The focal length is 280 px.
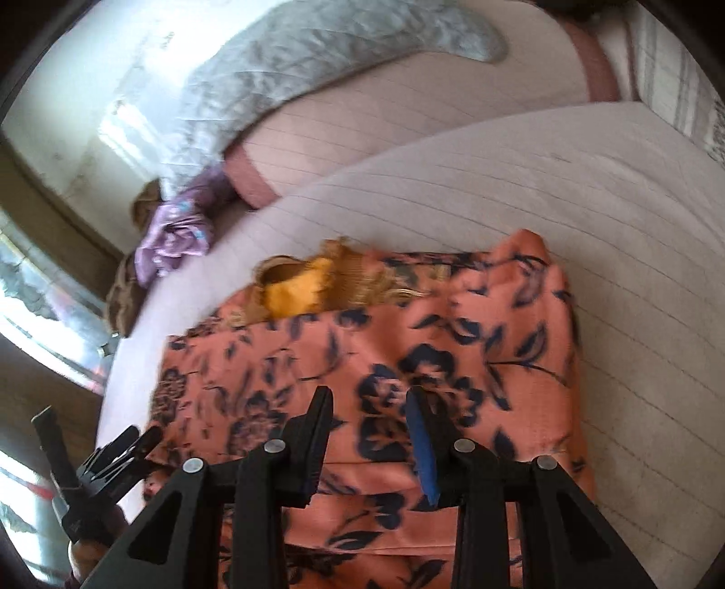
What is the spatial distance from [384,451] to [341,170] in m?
0.40

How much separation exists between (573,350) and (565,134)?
1.014ft

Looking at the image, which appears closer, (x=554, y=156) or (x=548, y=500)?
(x=548, y=500)

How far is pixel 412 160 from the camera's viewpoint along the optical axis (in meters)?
0.32

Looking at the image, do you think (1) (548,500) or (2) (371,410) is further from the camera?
(2) (371,410)

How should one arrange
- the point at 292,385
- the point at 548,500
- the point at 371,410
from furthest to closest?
the point at 292,385 → the point at 371,410 → the point at 548,500

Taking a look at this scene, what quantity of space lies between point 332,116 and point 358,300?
32.4 centimetres

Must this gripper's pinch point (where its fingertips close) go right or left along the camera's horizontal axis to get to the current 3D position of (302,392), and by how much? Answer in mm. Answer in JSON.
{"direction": "left", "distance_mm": 46}

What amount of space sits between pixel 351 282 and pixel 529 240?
0.13 meters

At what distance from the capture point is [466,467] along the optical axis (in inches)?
2.70

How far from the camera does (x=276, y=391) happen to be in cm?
19.6

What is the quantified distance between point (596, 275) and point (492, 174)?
15.7cm

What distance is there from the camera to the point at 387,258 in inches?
8.57

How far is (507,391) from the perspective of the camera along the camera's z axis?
0.13 meters

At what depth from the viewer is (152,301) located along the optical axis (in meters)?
0.53

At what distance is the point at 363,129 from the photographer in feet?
1.16

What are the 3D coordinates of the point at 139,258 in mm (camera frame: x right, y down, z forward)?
(-501, -133, 450)

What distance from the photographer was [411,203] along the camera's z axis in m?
0.27

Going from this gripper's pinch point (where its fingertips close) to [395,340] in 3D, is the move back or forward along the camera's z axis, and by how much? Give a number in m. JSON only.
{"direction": "forward", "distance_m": 0.042}

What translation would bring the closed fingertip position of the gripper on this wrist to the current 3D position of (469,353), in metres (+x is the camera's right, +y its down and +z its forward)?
(0.054, -0.017, 0.017)

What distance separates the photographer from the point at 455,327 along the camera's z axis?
0.515 feet

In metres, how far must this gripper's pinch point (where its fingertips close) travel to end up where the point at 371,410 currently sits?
0.03

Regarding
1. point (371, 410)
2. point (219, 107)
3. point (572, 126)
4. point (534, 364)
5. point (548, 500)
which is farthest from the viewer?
point (219, 107)

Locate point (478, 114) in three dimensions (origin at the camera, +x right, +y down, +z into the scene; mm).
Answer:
(161, -300, 305)

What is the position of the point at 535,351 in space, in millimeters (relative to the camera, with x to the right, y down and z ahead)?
(84, 16, 122)

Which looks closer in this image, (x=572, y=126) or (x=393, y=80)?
(x=572, y=126)

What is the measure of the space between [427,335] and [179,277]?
549 millimetres
